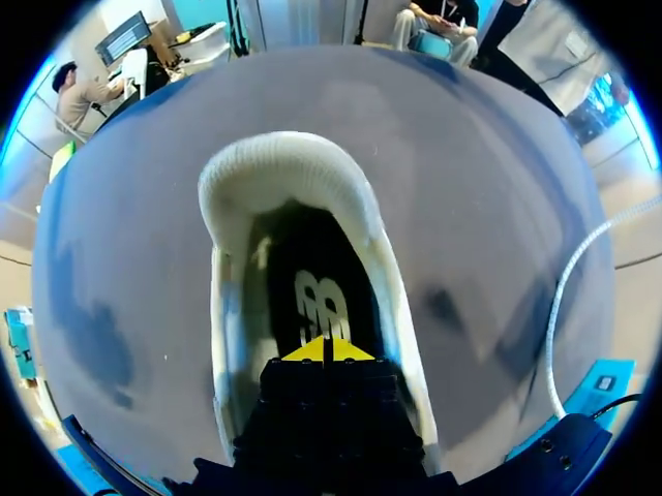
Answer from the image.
- farther one between point (358, 131) and point (289, 361): point (358, 131)
- nearest to cam (point (471, 412)|point (485, 178)): point (471, 412)
- farther from lens, point (494, 196) or point (310, 158): point (494, 196)
